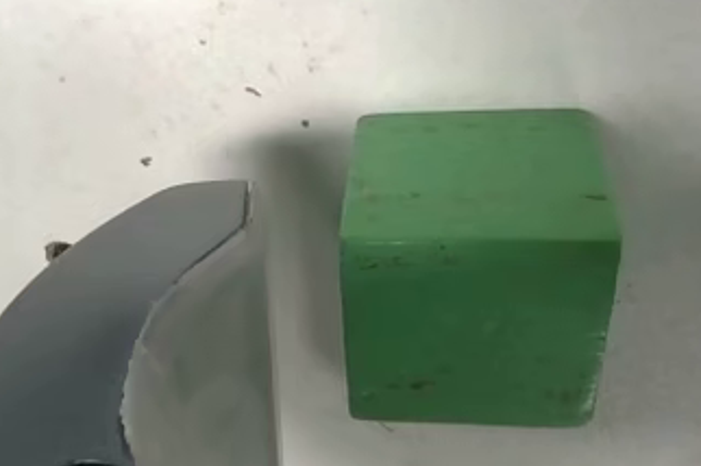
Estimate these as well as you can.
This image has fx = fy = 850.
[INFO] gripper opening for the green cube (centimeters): 3.8
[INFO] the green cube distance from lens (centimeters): 12.1
